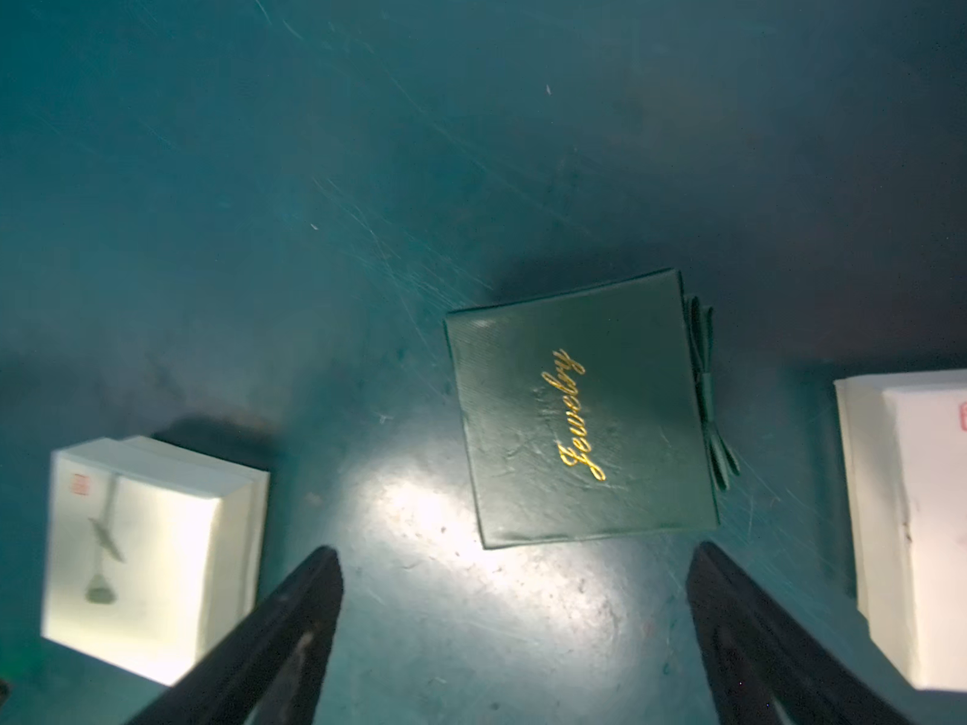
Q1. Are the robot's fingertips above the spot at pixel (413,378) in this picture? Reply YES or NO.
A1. NO.

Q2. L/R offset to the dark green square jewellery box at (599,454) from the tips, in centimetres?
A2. Something like 3 centimetres to the right.

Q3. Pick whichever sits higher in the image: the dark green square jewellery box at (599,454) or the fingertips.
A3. In the image, the dark green square jewellery box at (599,454) appears higher than the fingertips.

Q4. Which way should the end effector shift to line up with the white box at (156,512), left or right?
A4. I'd say left.

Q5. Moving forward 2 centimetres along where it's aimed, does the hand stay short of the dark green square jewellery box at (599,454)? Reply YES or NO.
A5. YES

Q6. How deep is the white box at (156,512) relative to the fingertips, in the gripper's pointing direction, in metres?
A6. The white box at (156,512) is 0.07 metres ahead.

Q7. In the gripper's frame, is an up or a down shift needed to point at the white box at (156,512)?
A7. Move down.

